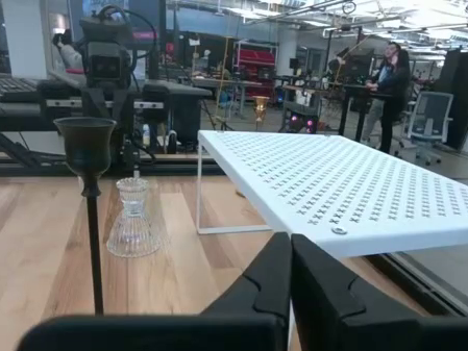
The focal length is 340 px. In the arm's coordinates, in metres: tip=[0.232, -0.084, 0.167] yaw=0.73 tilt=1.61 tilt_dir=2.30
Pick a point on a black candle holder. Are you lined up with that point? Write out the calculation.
Black candle holder: at (84, 130)
Going straight down, the gripper lands: below the image
Error right in the image: about -0.105 m
Error up in the image: about 0.082 m
Image right, in the arm's axes = (cos(yaw), sin(yaw)) = (cos(0.73), sin(0.73)) = (0.745, 0.667)
Image up, in the arm's axes = (-sin(yaw), cos(yaw)) = (-0.667, 0.745)
Move = error right * image right + error up * image up = -0.105 * (0.745, 0.667) + 0.082 * (-0.667, 0.745) = (-0.133, -0.009) m
New position = tip + move = (0.232, -0.084) + (-0.133, -0.009) = (0.099, -0.093) m
Length of the move = sqrt((-0.133)^2 + (-0.009)^2) = 0.133 m
Lined up (within 0.02 m)? 0.133 >= 0.02, so no
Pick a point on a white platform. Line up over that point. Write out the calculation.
White platform: at (333, 192)
Going straight down, the gripper lands: below the image
Error right in the image: about 0.055 m
Error up in the image: about 0.166 m
Image right, in the arm's axes = (cos(yaw), sin(yaw)) = (cos(0.73), sin(0.73)) = (0.745, 0.667)
Image up, in the arm's axes = (-sin(yaw), cos(yaw)) = (-0.667, 0.745)
Move = error right * image right + error up * image up = 0.055 * (0.745, 0.667) + 0.166 * (-0.667, 0.745) = (-0.070, 0.160) m
New position = tip + move = (0.232, -0.084) + (-0.070, 0.160) = (0.162, 0.076) m
Length of the move = sqrt((-0.070)^2 + 0.160^2) = 0.175 m
Lined up before the move (within 0.02 m)? 0.175 >= 0.02, so no
